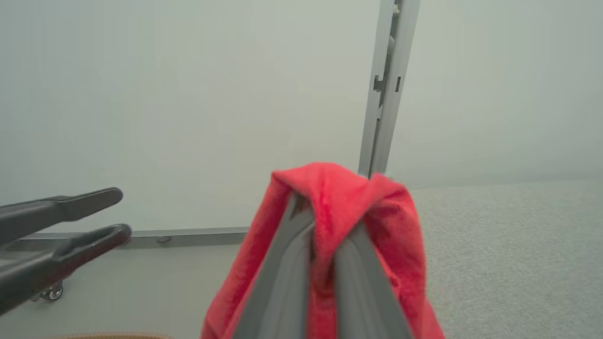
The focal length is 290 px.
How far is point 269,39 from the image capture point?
22.70 inches

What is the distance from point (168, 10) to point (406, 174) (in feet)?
2.179

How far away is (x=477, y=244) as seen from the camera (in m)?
0.353

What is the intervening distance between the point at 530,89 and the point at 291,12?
1.991 feet

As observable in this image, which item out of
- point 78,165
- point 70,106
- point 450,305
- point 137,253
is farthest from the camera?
point 137,253

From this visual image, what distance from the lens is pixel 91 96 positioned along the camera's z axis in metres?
0.596

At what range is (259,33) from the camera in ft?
1.869

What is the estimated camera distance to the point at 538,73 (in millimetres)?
649

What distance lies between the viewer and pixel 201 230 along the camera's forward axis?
2.575 feet

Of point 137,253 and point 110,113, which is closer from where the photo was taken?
point 110,113

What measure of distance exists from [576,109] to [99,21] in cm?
113.2

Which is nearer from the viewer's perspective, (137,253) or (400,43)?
(400,43)

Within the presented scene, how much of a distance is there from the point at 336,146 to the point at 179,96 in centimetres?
37.3

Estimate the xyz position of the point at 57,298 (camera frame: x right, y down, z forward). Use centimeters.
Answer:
(-55.7, 29.5, 66.8)

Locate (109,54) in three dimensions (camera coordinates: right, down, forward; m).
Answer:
(-0.381, -0.229, 0.561)

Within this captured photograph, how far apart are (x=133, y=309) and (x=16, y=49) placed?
587 millimetres

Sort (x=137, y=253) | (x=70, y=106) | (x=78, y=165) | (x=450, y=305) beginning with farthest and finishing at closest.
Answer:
(x=137, y=253)
(x=78, y=165)
(x=70, y=106)
(x=450, y=305)

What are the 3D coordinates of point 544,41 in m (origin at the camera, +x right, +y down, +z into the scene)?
(0.563, -0.296, 0.613)

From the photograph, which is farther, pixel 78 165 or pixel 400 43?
pixel 78 165

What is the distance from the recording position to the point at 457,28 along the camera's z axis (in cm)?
59.1

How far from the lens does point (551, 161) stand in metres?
0.773

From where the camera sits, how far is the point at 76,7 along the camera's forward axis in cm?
51.6

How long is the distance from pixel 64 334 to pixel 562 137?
1279 mm
